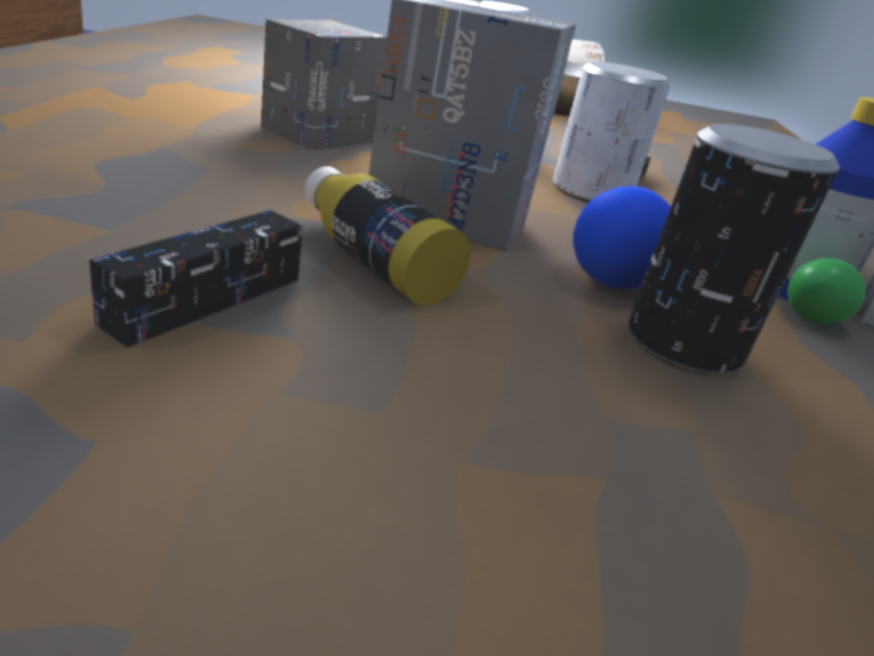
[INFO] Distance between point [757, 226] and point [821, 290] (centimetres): 14 centimetres
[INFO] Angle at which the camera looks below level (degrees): 30 deg
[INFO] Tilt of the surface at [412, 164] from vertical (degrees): 0 deg
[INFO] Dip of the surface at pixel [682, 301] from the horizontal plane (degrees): 90 deg
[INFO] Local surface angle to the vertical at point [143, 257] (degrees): 90 deg
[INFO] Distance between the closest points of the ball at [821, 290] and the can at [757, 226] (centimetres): 7 centimetres
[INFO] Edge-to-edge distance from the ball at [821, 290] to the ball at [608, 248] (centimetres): 8 centimetres
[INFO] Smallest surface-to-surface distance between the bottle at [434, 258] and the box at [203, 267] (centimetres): 4 centimetres
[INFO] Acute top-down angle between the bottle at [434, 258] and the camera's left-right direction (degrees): 52 deg
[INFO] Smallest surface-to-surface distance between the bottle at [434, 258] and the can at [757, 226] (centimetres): 10 centimetres
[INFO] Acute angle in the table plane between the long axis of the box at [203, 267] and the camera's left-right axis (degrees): 55 deg
